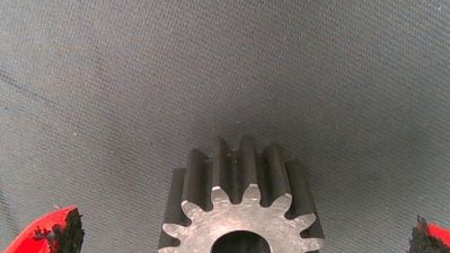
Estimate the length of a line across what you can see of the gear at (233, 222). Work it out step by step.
Physical span ≈ 4.1 cm
Opposite edges: (166, 213), (322, 236)
Apparent span = √((322 - 166)² + (236 - 213)²) = 158 px
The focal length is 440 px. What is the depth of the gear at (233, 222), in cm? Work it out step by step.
Distance from the camera = focal length × physical span / apparent span = 440 × 4.1 / 158 = 11.4 cm
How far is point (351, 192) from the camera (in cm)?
13.6
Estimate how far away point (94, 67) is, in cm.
12.0
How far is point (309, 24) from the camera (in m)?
0.114
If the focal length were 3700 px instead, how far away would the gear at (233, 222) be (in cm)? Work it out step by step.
Distance from the camera = focal length × physical span / apparent span = 3700 × 4.1 / 158 = 96.0 cm
